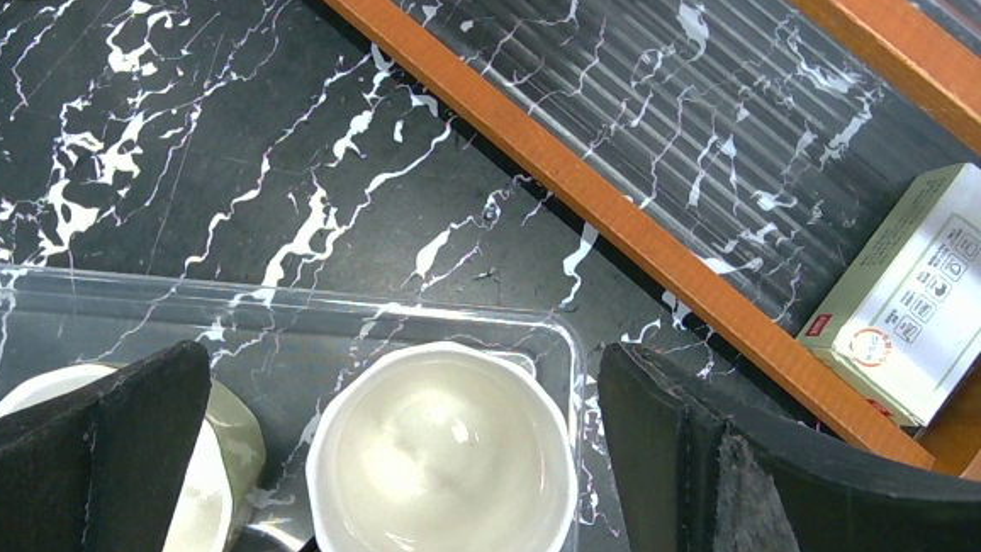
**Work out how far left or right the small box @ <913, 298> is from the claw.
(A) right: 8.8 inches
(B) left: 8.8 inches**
A

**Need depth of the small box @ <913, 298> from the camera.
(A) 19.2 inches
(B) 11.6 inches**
B

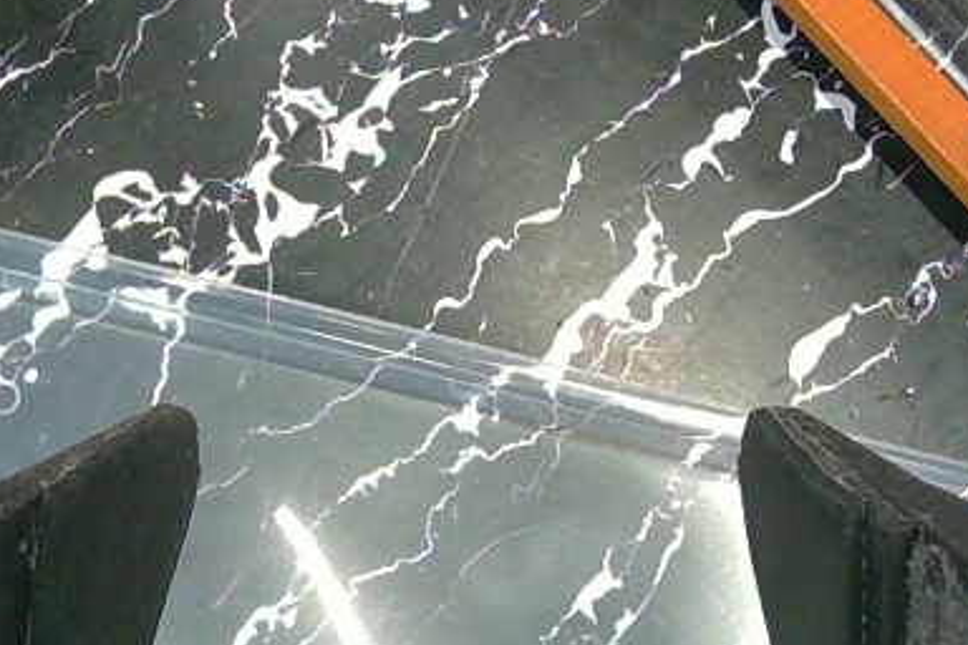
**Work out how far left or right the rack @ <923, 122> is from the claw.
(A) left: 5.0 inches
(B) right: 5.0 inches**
B

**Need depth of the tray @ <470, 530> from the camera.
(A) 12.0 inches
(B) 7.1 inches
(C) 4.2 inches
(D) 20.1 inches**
A

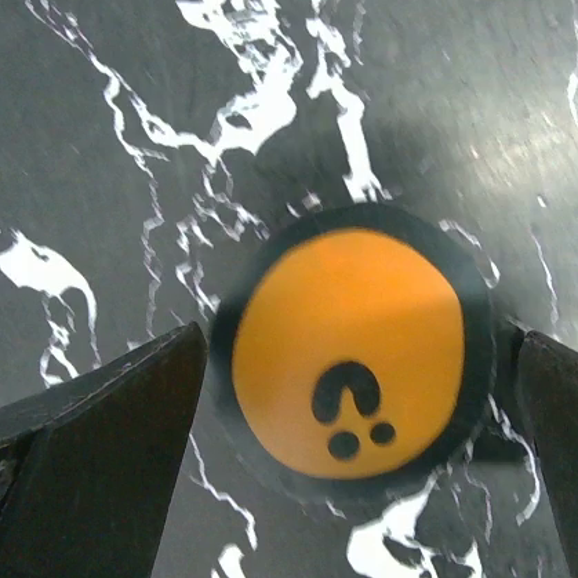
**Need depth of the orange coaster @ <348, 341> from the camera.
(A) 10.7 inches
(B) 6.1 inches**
B

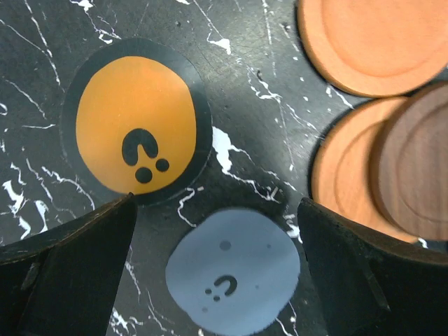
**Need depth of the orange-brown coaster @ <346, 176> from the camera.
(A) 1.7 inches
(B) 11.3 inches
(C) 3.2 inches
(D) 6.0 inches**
D

